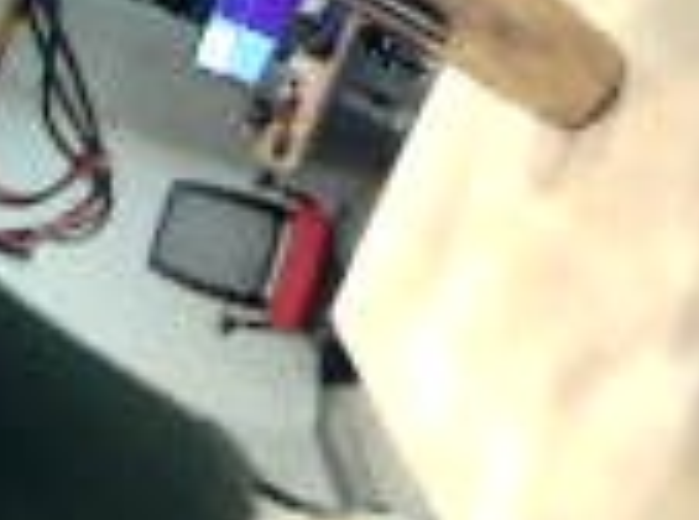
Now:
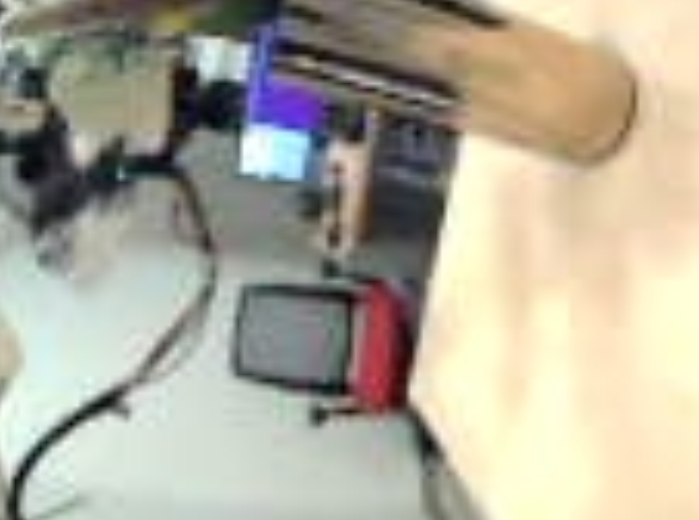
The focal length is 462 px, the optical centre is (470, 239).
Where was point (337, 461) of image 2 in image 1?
[238, 371]
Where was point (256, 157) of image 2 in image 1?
[216, 53]
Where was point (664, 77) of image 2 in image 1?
[653, 67]
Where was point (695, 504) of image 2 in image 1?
[598, 459]
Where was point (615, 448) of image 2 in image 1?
[530, 396]
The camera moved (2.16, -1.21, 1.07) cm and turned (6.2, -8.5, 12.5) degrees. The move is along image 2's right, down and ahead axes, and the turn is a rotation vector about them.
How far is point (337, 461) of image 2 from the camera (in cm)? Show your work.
Match in image 1: (238, 371)
Lens distortion: too large to triangulate
Estimated depth ≈ 201.8 cm
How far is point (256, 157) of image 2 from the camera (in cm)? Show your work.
Match in image 1: (216, 53)
Lens distortion: too large to triangulate
Estimated depth ≈ 193.0 cm
